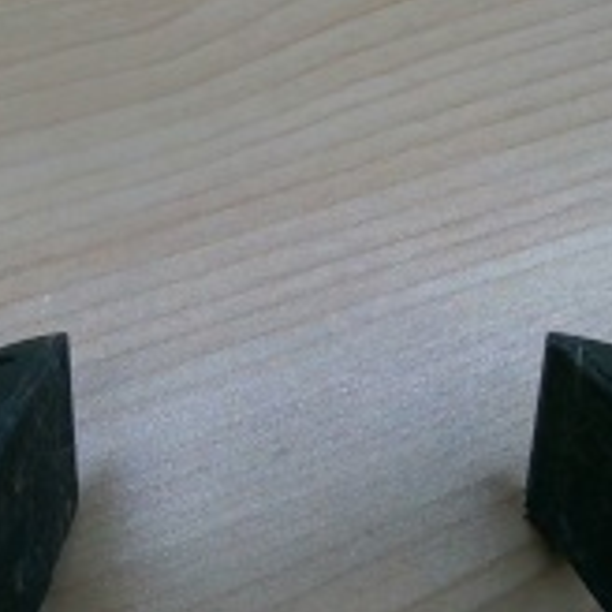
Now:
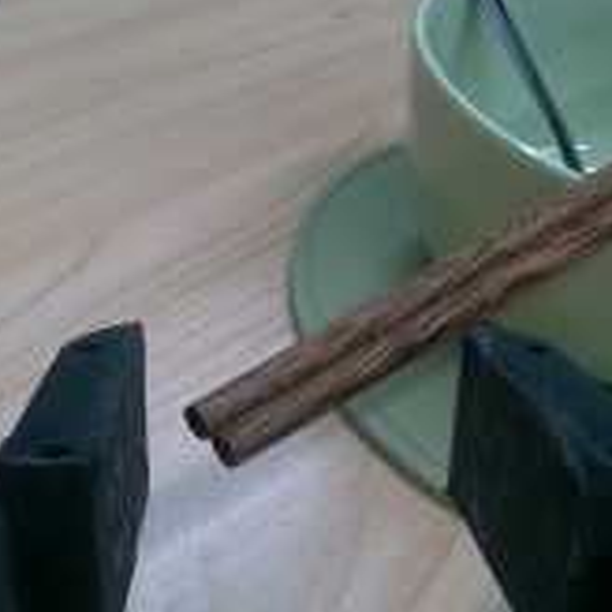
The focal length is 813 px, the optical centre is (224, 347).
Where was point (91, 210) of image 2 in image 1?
out of view
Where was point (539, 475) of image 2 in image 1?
on the gripper
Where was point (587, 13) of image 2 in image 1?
out of view
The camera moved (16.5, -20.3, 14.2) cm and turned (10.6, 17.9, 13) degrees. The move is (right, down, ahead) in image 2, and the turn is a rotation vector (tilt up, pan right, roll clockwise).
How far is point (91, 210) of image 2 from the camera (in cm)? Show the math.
In image 1: out of view, so can't triangulate
Depth ~ 23.1 cm
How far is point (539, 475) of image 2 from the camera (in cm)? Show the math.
In image 1: it moves with the camera, so can't triangulate
Depth ~ 8.0 cm
